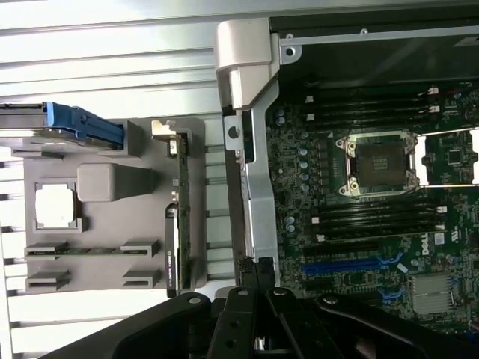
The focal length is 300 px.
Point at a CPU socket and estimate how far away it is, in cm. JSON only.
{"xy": [376, 156], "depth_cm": 34.4}
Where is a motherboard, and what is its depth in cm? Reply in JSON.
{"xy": [375, 172], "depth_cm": 34.4}
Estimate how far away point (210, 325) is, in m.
0.099
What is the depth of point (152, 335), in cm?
8.5
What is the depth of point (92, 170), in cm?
21.6
